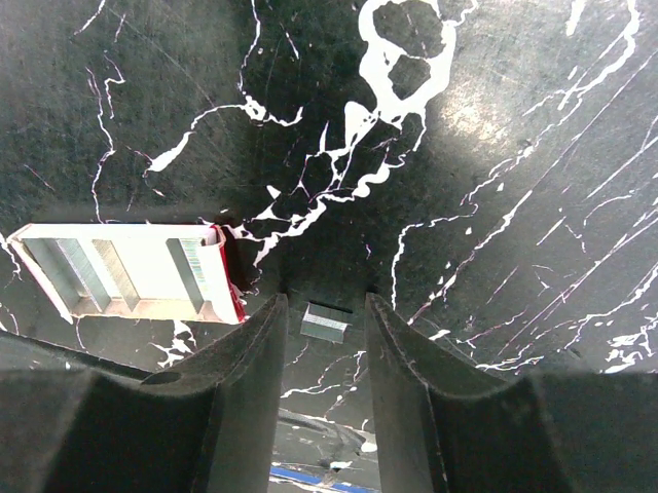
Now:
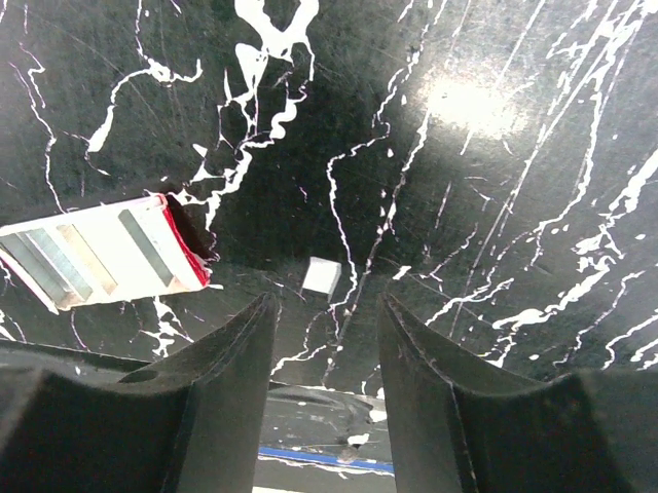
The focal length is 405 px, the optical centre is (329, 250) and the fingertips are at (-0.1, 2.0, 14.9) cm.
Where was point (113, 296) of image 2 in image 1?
[135, 311]
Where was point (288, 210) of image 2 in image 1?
[346, 262]
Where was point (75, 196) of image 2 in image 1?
[119, 209]
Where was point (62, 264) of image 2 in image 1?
[86, 273]
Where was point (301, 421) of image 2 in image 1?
[289, 441]
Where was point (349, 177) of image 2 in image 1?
[420, 244]
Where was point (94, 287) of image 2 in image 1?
[113, 297]
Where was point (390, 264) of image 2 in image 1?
[430, 326]
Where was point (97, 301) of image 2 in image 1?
[115, 314]
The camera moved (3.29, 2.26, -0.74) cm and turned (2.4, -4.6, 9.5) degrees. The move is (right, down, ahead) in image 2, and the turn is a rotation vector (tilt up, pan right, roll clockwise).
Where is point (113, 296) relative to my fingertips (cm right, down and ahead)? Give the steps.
In image 1: (135, 311)
Lens distortion: small
Corrected for the turn = (135, 311) rotated by (-2.4, 4.6, -9.5) degrees = (186, 354)
Parallax in x = 186 - 113 = 73 px
Pixels from centre = 186 - 329 = -143 px
Depth = (focal length * move right - pixels from centre * move ahead) / parallax = (405 * 3.29 - (-143) * (-0.74)) / 73 = (1332.45 - 105.82) / 73 = 1226.63 / 73 = 16.8 cm
Right of the camera = (x - centre x) * depth / focal length = (113 - 329) * 16.8 / 405 = -9.0 cm
Down from the camera = (y - centre y) * depth / focal length = (296 - 250) * 16.8 / 405 = 1.9 cm
Offset = (right, down, depth) - fingertips = (-9.0, 1.9, 16.8) - (-0.1, 2.0, 14.9) = (-8.9, -0.1, 1.9) cm
Would the fingertips close on that exact spot? no
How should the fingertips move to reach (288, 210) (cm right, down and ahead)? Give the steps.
In image 1: (346, 262)
Lens distortion: small
Corrected for the turn = (346, 262) rotated by (-2.4, 4.6, -9.5) degrees = (382, 273)
Parallax in x = 382 - 288 = 94 px
Pixels from centre = 382 - 329 = 53 px
Depth = (focal length * move right - pixels from centre * move ahead) / parallax = (405 * 3.29 - 53 * (-0.74)) / 94 = (1332.45 - (-39.22)) / 94 = 1371.67 / 94 = 14.6 cm
Right of the camera = (x - centre x) * depth / focal length = (288 - 329) * 14.6 / 405 = -1.5 cm
Down from the camera = (y - centre y) * depth / focal length = (210 - 250) * 14.6 / 405 = -1.4 cm
Offset = (right, down, depth) - fingertips = (-1.5, -1.4, 14.6) - (-0.1, 2.0, 14.9) = (-1.4, -3.4, -0.3) cm
Would the fingertips close on that exact spot? no
